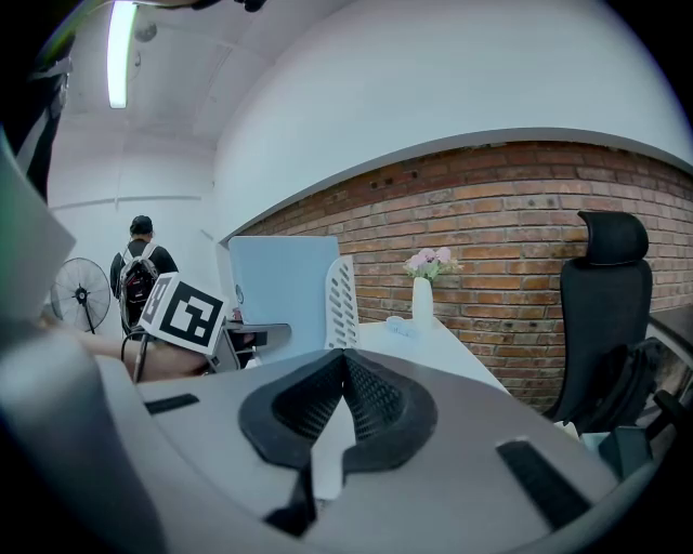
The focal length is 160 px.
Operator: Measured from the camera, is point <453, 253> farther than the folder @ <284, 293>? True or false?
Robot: True
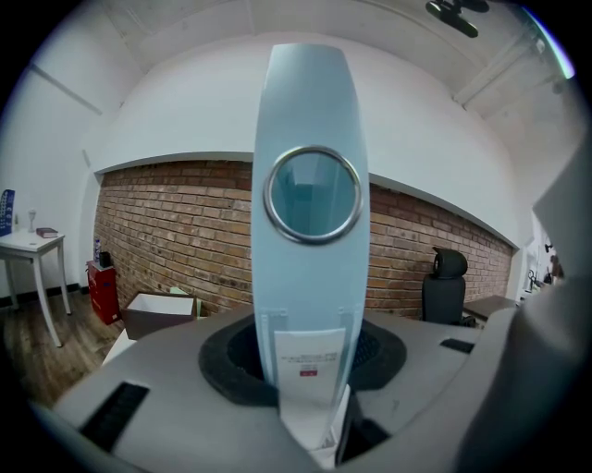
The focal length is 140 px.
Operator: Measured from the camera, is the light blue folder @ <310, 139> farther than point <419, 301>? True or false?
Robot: False
